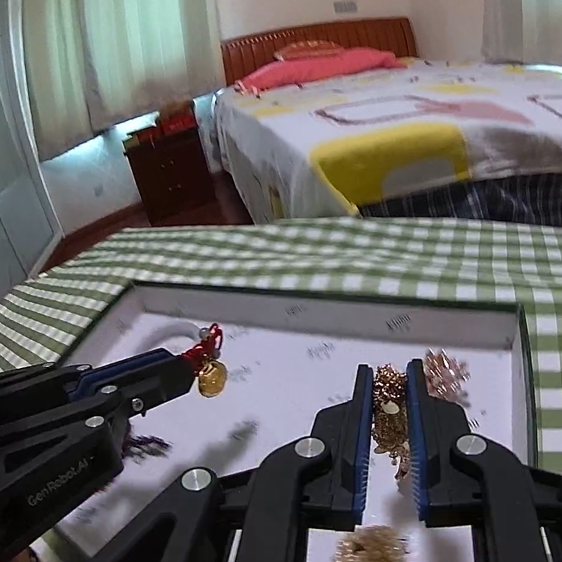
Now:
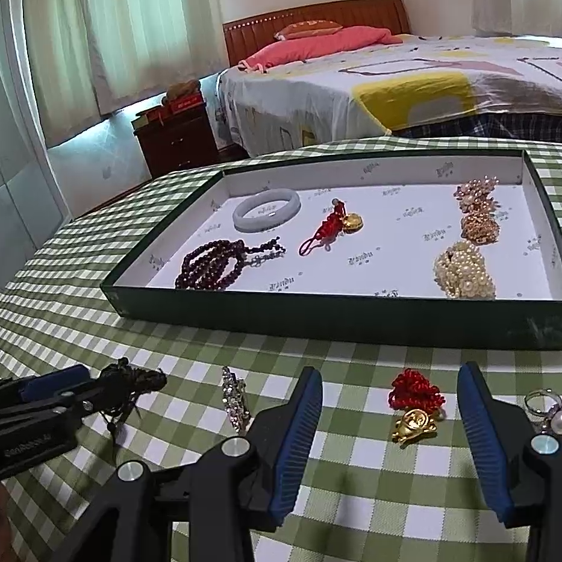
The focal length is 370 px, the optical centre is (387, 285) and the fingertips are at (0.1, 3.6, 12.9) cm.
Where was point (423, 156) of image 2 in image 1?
[365, 303]
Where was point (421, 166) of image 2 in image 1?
[364, 316]
